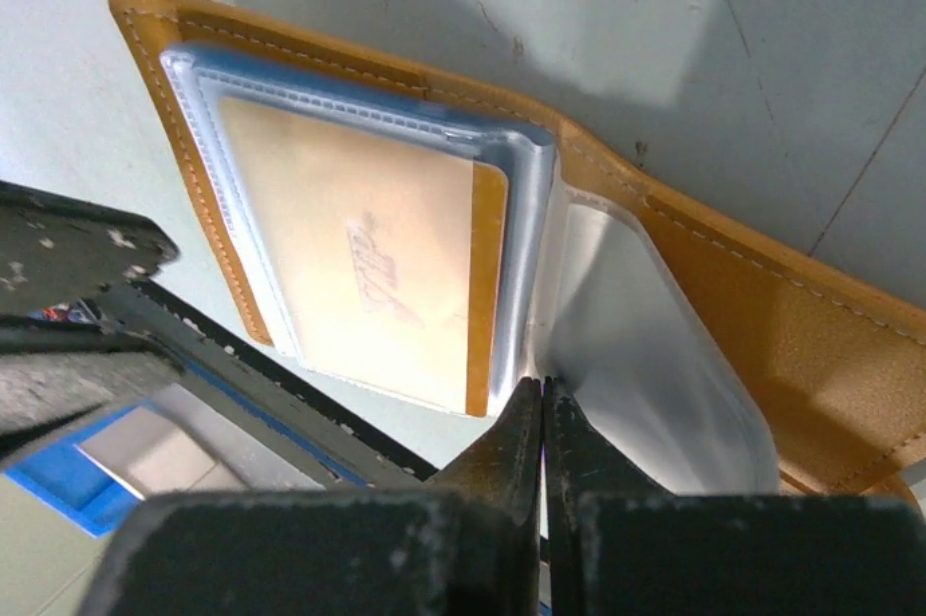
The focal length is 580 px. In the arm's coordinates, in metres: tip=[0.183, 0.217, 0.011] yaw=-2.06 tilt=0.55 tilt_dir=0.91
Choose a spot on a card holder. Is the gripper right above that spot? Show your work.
Card holder: pixel (874, 382)
Where the gripper would land: (548, 381)
Offset right in the image ≈ 0.064 m
Offset up in the image ≈ 0.049 m
Image right, in the arm's axes = (cos(yaw), sin(yaw)) = (cos(-2.06), sin(-2.06)) = (-0.470, -0.883)
Image up, in the arm's axes = (-sin(yaw), cos(yaw)) = (0.883, -0.470)
Move = offset right * image right + offset up * image up = 0.064 * (-0.470, -0.883) + 0.049 * (0.883, -0.470) = (0.013, -0.080) m
Target = tip + move = (0.183, 0.217) + (0.013, -0.080) = (0.196, 0.137) m
Length of the move = sqrt(0.013^2 + (-0.080)^2) = 0.081 m
Lined up (within 0.02 m)? 0.081 >= 0.02, so no
